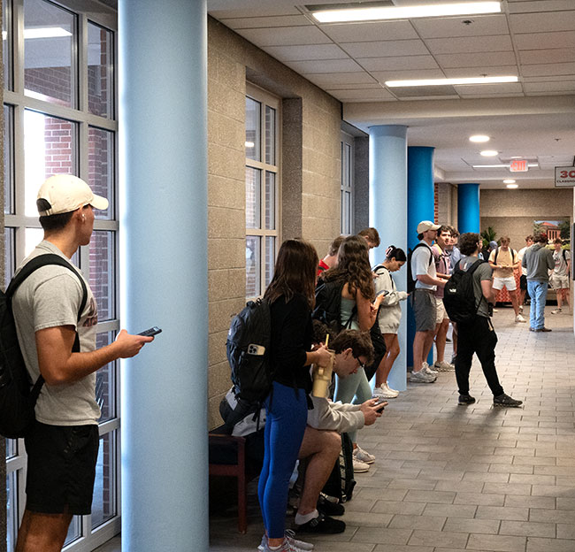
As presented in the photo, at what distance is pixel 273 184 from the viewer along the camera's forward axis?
24.5 feet

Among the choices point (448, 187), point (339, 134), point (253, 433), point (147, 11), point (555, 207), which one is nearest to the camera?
point (147, 11)

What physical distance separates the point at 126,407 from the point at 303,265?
1.03 m

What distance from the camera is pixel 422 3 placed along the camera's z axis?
5.18 m

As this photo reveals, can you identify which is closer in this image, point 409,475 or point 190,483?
point 190,483

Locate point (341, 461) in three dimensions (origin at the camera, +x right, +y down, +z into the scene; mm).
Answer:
(302, 1047, 4922)

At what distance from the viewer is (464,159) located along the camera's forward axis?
48.5 ft

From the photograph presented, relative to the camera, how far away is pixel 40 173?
3.90 metres

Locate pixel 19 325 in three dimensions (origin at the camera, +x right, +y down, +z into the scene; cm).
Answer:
(-82, 15, 266)

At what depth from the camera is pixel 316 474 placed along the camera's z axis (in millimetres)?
4430

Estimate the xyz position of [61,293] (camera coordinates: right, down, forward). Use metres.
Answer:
(-0.67, 0.05, 2.59)

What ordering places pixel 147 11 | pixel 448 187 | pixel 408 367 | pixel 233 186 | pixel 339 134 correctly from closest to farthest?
pixel 147 11 < pixel 233 186 < pixel 339 134 < pixel 408 367 < pixel 448 187

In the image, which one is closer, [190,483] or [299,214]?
[190,483]

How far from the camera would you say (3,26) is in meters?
3.58

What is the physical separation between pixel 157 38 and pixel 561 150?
10403 millimetres

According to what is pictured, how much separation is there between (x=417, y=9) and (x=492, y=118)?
153 inches

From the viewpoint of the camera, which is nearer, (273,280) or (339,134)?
(273,280)

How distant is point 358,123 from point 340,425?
546 centimetres

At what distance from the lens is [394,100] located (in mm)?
8969

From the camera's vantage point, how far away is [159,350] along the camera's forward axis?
150 inches

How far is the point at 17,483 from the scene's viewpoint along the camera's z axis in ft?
12.4

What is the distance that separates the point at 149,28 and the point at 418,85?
473 cm

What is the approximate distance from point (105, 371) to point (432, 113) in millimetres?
5585
